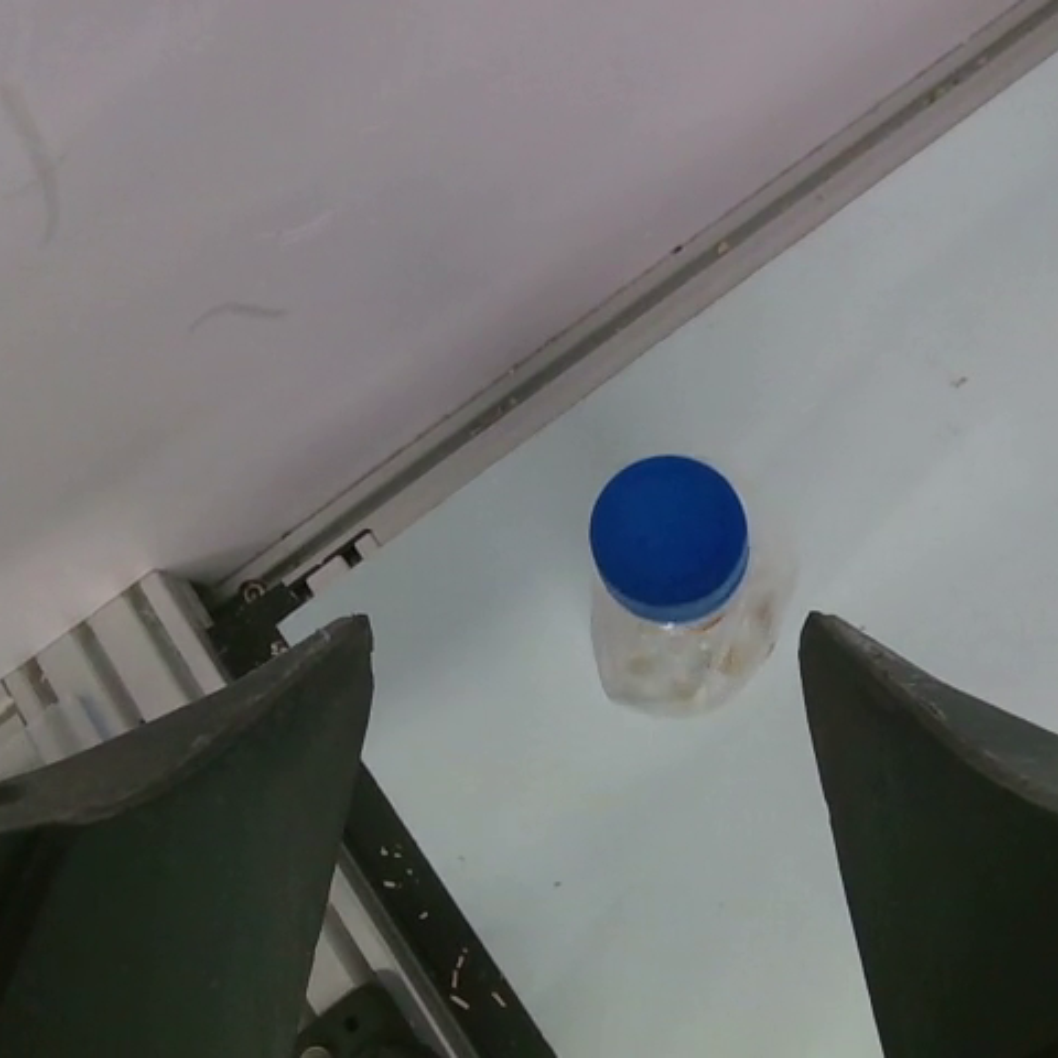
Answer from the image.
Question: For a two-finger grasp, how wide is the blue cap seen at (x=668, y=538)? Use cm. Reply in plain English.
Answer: The width of the blue cap seen at (x=668, y=538) is 2.9 centimeters.

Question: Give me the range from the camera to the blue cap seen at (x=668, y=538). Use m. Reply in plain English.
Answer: In this image, the depth of the blue cap seen at (x=668, y=538) is roughly 0.160 meters.

